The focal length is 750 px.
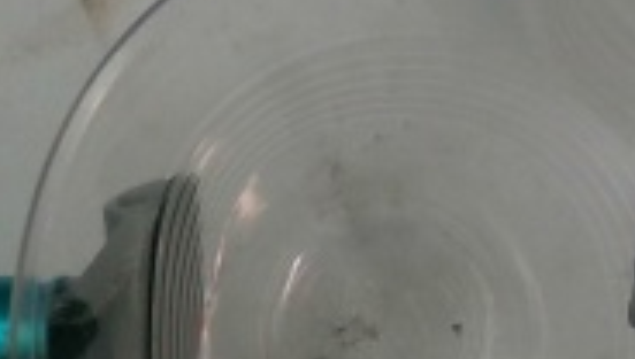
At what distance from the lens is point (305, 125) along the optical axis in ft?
0.54

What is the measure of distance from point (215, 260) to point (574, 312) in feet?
0.24

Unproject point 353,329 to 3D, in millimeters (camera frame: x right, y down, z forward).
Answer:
(7, 29, 143)

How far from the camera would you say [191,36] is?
0.564 feet

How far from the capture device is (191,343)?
0.14 metres

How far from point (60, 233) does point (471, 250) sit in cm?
8.3

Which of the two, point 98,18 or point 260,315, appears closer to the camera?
point 260,315

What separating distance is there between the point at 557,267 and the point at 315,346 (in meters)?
0.05

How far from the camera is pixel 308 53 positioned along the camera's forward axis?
0.17m

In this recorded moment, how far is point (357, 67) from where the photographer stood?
17.0 cm

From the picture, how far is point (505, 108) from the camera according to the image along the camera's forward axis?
16.5cm

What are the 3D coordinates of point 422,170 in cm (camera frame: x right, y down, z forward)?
(2.3, -0.2, 16.1)

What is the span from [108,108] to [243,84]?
1.17 inches

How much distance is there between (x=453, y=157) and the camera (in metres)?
0.16

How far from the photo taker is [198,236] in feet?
0.50

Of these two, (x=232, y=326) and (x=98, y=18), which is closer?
(x=232, y=326)
